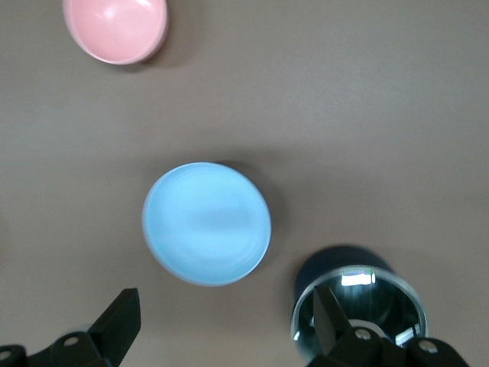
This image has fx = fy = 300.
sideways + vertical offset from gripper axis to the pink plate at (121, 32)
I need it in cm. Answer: Left: 17.2 cm, up: 25.2 cm
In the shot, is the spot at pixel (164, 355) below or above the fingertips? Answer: Below
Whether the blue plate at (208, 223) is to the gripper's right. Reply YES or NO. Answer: NO
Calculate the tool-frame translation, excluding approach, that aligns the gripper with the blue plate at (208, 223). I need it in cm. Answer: Left: 4.8 cm, down: 3.9 cm
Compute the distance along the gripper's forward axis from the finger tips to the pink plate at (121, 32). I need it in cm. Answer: Around 30.2 cm
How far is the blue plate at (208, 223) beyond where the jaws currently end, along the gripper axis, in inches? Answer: Around 12.2 in
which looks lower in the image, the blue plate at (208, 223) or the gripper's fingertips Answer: The gripper's fingertips
